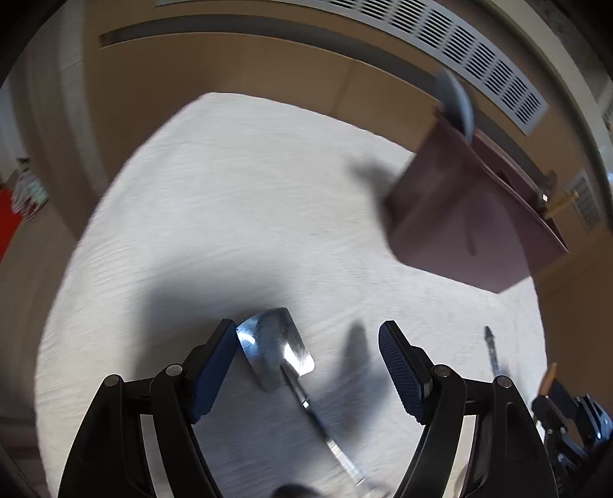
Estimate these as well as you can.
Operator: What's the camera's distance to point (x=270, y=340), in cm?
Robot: 11.4 cm.
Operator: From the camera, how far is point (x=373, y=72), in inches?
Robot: 8.7 in.
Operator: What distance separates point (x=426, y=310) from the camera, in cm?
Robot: 16.4 cm.
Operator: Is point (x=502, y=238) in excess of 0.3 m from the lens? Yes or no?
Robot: No.
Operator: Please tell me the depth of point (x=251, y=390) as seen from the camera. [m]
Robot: 0.106 m.
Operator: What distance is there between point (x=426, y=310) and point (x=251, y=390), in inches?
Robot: 5.4 in.
